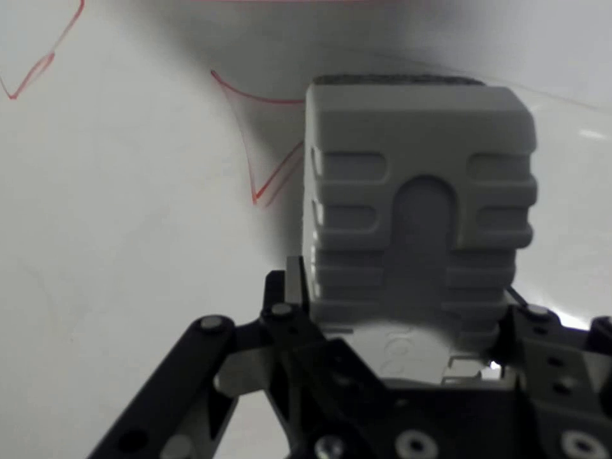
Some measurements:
Input: What's the camera's distance to the grey board eraser at <424, 140>? Use centimetres.
Output: 11.1 centimetres.
Input: What's the camera's distance to the point at <50, 169>? Use centimetres.
Output: 25.1 centimetres.
Input: What's the camera's distance to the point at <192, 207>? Use centimetres.
Output: 24.0 centimetres.
Input: What's the camera's distance to the point at <345, 105>? Use centimetres.
Output: 11.3 centimetres.
Input: What's the camera's distance to the point at <195, 315>? Use centimetres.
Output: 26.9 centimetres.
Input: What's the camera's distance to the point at <394, 350>? Use centimetres.
Output: 13.3 centimetres.
